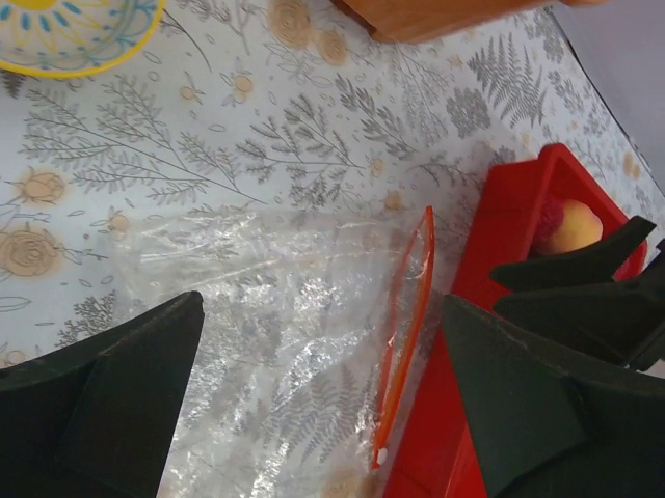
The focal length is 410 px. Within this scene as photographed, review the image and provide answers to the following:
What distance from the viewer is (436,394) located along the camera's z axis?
40.8 cm

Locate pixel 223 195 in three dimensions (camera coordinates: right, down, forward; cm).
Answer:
(-7.3, -4.1, 29.4)

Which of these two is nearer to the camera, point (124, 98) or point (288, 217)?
point (124, 98)

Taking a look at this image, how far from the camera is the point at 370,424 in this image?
0.401 metres

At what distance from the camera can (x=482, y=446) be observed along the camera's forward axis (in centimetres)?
11.0

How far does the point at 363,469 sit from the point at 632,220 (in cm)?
32.5

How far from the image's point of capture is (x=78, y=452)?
7.5 cm

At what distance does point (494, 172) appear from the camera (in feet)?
1.490

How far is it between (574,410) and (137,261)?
25.9 cm

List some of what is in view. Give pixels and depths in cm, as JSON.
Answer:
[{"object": "peach-orange ball", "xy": [580, 225], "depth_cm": 45.3}, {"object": "zipper", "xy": [419, 317], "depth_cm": 42.3}, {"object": "yellow-rimmed bowl", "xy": [73, 31], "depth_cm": 22.0}]

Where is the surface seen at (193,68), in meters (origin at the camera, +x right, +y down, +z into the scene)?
(-0.088, -0.124, 0.273)

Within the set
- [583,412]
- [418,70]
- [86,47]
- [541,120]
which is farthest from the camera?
[541,120]

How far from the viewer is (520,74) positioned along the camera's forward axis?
0.476m

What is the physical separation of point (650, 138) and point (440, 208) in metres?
0.503

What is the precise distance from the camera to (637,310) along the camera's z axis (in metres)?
0.246

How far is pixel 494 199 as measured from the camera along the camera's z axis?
1.445 feet

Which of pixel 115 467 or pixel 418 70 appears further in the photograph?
pixel 418 70

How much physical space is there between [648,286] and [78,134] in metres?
0.349
